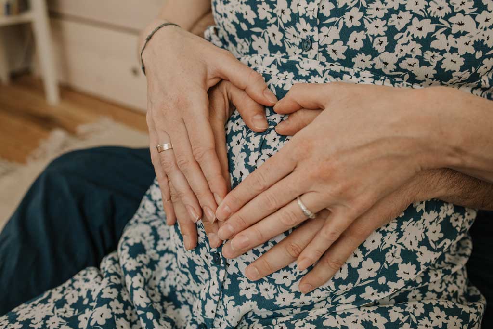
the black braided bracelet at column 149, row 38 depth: 584 mm
